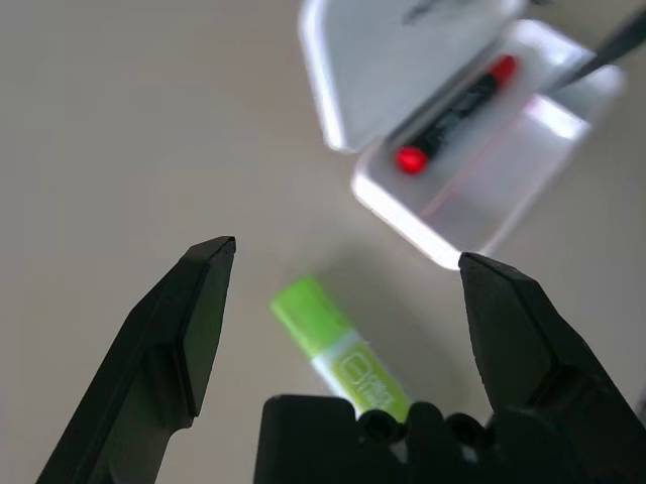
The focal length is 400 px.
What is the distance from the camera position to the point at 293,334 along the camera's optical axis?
179 mm

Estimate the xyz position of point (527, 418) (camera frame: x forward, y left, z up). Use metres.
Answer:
(0.061, -0.032, -0.027)

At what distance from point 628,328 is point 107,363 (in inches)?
9.22

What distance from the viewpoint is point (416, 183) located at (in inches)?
8.72

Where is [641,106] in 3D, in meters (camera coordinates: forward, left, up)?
(0.261, -0.210, 0.091)

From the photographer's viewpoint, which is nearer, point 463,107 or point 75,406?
point 75,406

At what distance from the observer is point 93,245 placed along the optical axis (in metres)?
0.199

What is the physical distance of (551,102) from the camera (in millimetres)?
252

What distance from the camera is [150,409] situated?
0.242ft

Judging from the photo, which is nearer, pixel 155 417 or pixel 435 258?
pixel 155 417

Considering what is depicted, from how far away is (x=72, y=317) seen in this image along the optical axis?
0.606ft

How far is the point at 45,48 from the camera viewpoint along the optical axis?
0.247m

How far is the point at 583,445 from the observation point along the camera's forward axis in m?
0.068

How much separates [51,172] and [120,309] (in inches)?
3.52

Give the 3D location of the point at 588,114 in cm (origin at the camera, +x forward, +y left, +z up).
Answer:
(25.2, -17.0, 8.3)

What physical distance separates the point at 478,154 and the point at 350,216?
87 mm

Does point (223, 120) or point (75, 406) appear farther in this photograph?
point (223, 120)

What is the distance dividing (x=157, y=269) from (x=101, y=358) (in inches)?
1.84

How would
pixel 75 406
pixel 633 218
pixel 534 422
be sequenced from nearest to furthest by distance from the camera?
pixel 534 422 < pixel 75 406 < pixel 633 218

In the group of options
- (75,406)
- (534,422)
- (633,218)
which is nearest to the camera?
(534,422)

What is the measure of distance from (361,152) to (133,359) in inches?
7.20

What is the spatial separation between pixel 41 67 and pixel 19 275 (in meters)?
0.136

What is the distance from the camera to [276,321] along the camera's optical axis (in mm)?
191
